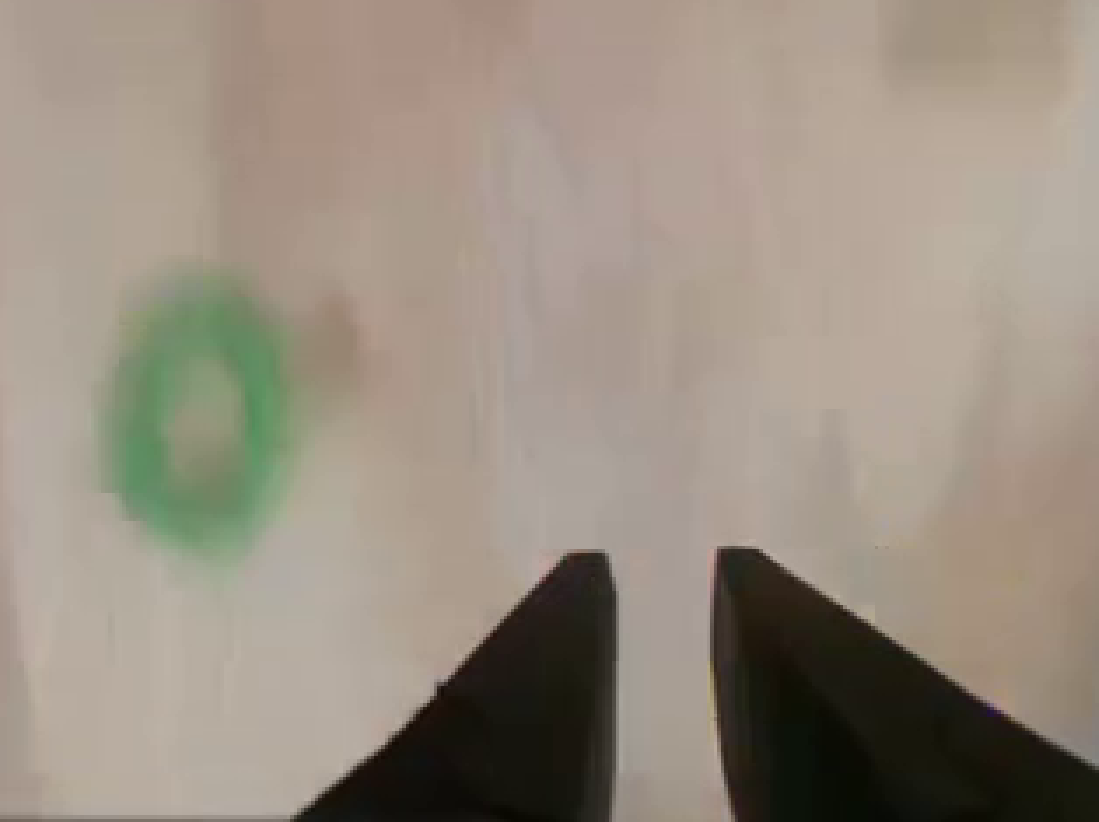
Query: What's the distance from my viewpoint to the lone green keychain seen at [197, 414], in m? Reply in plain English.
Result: Looking through the camera, the lone green keychain seen at [197, 414] is about 0.246 metres away.
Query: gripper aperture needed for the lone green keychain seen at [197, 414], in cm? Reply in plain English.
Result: The span of the lone green keychain seen at [197, 414] from edge to edge is 3.9 centimetres.
